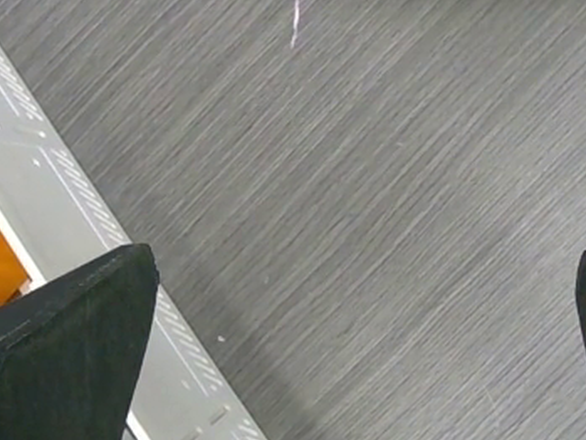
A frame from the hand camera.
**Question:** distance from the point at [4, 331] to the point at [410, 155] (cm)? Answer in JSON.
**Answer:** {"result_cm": 26}

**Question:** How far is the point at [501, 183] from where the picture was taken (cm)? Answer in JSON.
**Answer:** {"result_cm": 33}

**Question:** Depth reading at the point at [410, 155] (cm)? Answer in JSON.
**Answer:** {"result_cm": 34}

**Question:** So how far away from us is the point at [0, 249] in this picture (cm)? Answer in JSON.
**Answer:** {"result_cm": 35}

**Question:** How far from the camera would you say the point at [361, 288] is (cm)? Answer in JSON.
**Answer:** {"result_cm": 35}

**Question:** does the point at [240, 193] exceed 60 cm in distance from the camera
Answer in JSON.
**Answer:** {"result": false}

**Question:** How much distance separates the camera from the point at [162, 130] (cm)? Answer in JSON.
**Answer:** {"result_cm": 37}

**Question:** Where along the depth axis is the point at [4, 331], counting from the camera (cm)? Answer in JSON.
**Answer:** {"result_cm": 10}

